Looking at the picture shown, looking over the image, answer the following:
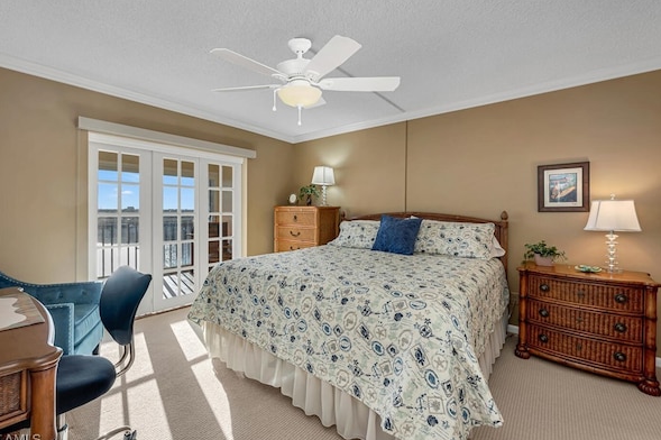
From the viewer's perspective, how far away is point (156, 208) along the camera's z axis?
3565 mm

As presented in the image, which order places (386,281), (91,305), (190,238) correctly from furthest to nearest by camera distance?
(190,238), (91,305), (386,281)

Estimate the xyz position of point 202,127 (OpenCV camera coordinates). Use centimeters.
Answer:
(-166, -120, 384)

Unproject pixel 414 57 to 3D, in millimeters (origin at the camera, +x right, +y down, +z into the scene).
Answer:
(670, -1298, 2409)

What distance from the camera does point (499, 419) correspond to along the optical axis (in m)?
1.35

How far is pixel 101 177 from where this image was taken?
123 inches

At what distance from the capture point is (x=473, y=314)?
181 cm

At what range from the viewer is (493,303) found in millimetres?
2431

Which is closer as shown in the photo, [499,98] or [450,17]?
[450,17]

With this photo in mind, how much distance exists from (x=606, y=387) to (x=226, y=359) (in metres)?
2.79

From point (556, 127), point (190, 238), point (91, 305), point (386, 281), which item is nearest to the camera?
point (386, 281)

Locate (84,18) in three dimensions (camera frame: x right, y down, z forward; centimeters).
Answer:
(-160, -131, 190)

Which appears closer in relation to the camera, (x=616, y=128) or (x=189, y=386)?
(x=189, y=386)

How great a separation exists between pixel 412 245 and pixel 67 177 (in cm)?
339

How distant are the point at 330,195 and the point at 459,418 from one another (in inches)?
141

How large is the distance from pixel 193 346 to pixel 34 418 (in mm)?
2072

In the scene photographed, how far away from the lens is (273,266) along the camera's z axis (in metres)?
2.33

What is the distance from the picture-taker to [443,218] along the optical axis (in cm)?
351

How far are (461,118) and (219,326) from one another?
3276 mm

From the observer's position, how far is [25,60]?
8.05 ft

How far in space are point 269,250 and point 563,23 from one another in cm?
419

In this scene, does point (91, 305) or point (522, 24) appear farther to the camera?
point (91, 305)

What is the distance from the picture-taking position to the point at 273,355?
210 cm
